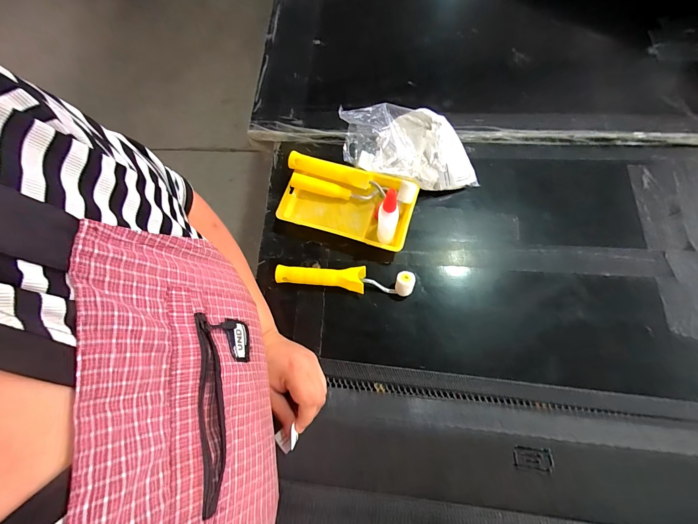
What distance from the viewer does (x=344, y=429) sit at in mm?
390

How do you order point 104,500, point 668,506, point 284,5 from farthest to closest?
point 284,5 > point 668,506 > point 104,500

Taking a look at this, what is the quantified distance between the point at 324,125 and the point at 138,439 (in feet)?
1.728

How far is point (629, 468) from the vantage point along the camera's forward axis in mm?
365

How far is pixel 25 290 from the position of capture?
159 millimetres

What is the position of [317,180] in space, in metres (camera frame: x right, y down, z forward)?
(-0.048, -0.127, 0.489)

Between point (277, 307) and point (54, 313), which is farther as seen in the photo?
point (277, 307)

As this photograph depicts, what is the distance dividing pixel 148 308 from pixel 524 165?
562mm

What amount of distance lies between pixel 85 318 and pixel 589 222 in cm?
61.0

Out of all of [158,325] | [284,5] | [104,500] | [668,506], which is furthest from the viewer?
[284,5]

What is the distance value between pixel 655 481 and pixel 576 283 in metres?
0.245

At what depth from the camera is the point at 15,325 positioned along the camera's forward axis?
0.155m

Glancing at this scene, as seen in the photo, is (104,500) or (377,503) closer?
(104,500)

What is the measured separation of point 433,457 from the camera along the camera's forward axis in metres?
0.378

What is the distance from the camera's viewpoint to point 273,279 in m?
0.483

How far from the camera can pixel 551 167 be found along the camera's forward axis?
1.695ft

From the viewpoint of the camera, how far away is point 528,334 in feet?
1.460

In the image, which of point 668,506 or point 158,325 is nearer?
point 158,325

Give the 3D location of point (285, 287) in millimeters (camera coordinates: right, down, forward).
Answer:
(-97, 40, 480)

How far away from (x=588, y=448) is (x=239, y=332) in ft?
1.394

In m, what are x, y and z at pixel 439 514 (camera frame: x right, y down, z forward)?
(0.103, 0.288, 0.356)

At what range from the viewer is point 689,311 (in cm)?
44.3

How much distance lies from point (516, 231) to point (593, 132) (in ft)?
0.775
